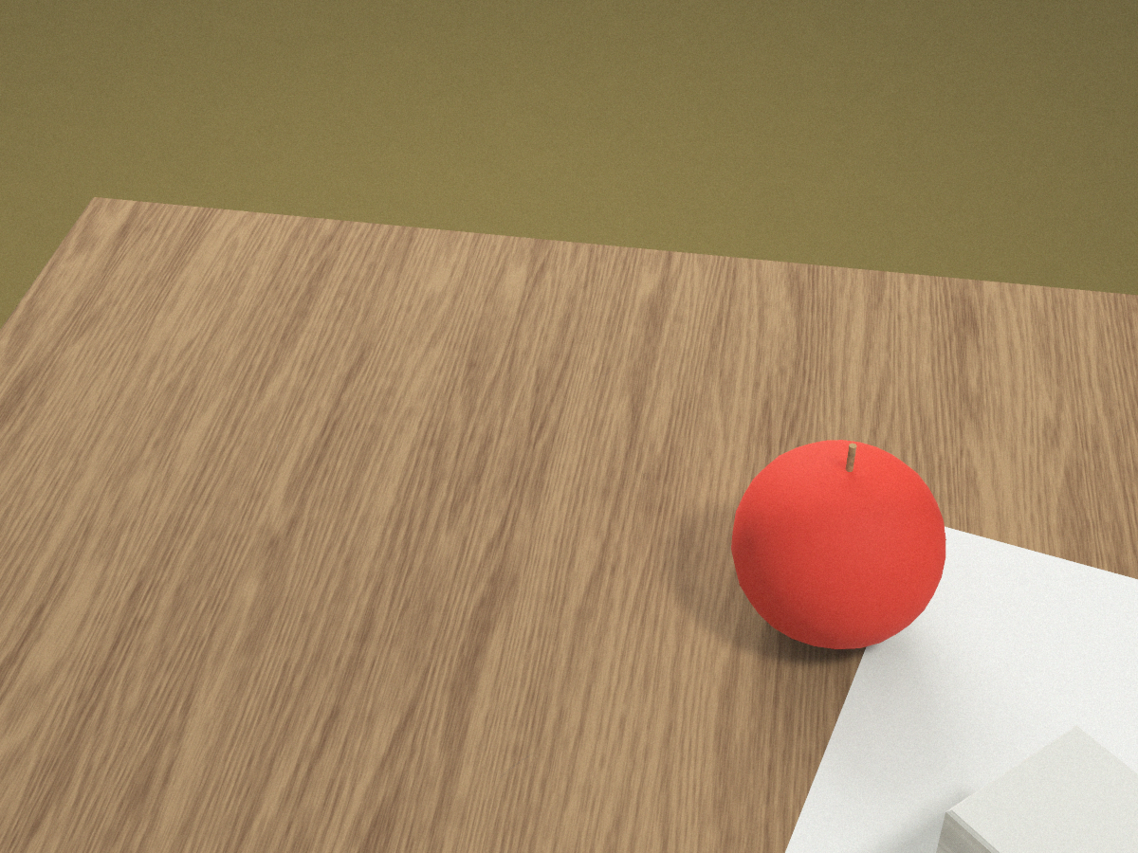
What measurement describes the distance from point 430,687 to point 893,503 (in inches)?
6.52

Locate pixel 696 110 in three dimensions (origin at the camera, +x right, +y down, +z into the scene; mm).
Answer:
(165, -410, 2234)

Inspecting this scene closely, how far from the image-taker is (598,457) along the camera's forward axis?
675mm

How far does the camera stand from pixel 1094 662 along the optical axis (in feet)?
1.94

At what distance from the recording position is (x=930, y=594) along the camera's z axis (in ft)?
1.88

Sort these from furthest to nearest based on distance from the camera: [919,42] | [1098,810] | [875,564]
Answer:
[919,42], [875,564], [1098,810]

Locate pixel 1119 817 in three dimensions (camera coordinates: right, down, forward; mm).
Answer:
(151, 107, 473)

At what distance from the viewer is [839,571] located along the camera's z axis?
0.55 metres

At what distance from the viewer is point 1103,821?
47.2cm

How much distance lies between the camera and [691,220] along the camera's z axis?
2.02m

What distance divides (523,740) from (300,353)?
0.23 meters

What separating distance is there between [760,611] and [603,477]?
0.11m

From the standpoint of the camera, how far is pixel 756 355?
2.390 feet

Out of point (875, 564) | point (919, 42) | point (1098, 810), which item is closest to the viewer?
point (1098, 810)

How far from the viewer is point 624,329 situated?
2.435ft

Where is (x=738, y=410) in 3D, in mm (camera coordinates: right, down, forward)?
(69, -6, 699)

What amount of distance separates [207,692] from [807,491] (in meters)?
0.21

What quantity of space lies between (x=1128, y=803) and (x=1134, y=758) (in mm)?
87

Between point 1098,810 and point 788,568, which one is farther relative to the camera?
point 788,568

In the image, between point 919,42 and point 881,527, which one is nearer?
point 881,527

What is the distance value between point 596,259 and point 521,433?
5.14 inches

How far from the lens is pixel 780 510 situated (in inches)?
22.20
